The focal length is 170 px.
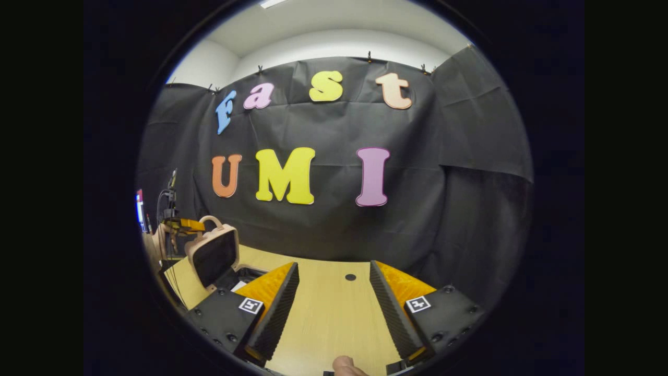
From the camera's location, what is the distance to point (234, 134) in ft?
2.853

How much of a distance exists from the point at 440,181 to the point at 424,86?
699 millimetres

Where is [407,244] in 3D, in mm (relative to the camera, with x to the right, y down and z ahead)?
(397, 338, 803)

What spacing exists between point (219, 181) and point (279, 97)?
73.2 cm

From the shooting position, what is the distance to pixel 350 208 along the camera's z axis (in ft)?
2.530

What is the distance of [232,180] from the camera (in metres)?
0.883

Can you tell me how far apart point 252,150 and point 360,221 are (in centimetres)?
75.2

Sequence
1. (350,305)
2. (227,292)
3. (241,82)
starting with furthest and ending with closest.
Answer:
1. (241,82)
2. (350,305)
3. (227,292)

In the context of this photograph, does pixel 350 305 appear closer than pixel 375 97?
Yes

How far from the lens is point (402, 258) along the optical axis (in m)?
0.809

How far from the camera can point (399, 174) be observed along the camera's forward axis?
0.769 m

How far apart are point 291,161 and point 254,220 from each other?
458mm

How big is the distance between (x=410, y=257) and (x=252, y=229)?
3.159 feet

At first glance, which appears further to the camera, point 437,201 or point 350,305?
point 437,201

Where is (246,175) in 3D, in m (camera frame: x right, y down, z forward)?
(-0.532, -0.102, 0.860)

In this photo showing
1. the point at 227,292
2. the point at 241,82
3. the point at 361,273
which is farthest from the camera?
the point at 241,82

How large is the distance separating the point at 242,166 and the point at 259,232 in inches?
18.20

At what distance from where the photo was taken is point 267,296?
3.19 inches

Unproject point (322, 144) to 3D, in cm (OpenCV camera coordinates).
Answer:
(-6.7, -26.0, 77.3)

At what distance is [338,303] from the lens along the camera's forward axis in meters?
0.504

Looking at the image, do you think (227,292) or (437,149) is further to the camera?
(437,149)

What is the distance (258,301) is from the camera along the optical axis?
0.070 m

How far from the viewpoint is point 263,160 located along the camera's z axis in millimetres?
806
